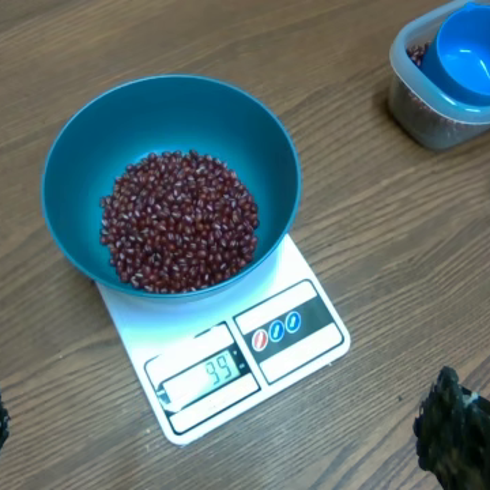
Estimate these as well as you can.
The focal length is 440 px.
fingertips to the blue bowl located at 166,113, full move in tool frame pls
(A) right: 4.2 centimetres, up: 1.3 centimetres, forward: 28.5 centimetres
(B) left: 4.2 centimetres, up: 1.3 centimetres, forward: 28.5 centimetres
(B) left: 4.2 centimetres, up: 1.3 centimetres, forward: 28.5 centimetres
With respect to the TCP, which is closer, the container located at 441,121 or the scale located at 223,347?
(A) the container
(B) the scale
(B) the scale
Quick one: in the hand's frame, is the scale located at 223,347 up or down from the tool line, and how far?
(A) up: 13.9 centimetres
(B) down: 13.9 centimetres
(B) down: 13.9 centimetres
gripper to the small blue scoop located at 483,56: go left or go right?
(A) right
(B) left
(A) right
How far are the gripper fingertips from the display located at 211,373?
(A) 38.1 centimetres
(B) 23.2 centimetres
(B) 23.2 centimetres
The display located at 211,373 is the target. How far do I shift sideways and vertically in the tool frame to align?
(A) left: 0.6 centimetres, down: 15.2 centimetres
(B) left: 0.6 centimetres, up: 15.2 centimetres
(A) left: 0.6 centimetres, down: 15.2 centimetres
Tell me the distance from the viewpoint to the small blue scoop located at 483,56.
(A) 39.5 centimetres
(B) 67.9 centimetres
(A) 39.5 centimetres
